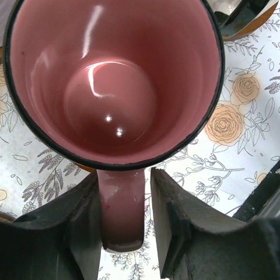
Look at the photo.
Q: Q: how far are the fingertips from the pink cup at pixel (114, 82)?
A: approx. 5.4 cm
